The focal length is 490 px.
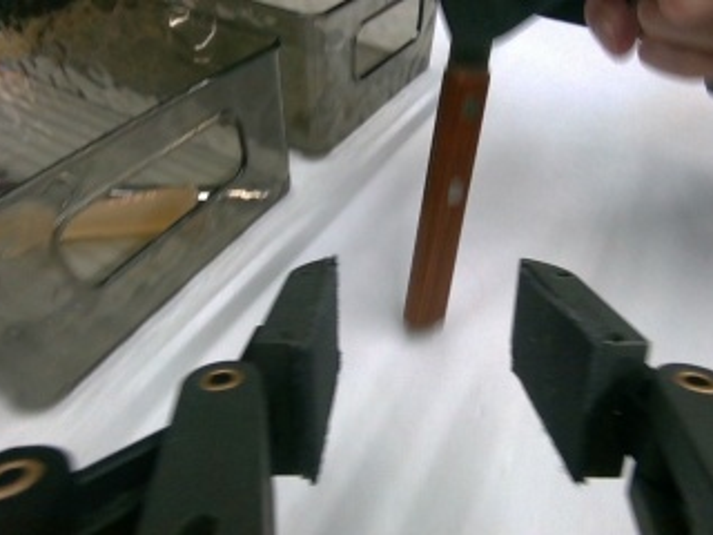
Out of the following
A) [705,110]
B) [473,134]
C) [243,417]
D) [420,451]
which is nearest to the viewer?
[243,417]

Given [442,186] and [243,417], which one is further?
[442,186]

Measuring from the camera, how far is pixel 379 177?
0.266 meters

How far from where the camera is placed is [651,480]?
63 millimetres

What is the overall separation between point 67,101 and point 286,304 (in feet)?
0.953

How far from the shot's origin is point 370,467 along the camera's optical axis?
6.32 inches

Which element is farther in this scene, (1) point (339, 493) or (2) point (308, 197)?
(2) point (308, 197)

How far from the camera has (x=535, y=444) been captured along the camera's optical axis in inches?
6.56

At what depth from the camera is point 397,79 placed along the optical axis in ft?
1.039

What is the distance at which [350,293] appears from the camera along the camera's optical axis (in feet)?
0.690

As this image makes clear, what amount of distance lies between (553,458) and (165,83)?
0.880 ft

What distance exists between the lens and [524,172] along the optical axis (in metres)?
0.275

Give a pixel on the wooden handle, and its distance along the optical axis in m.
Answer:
(446, 201), 0.155 m

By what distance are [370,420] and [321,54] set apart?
16.7cm

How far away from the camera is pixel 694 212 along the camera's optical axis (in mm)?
256

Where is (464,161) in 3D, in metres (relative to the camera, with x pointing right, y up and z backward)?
(0.033, 0.032, -0.147)

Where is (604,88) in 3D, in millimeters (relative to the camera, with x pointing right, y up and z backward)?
(187, 135, -350)
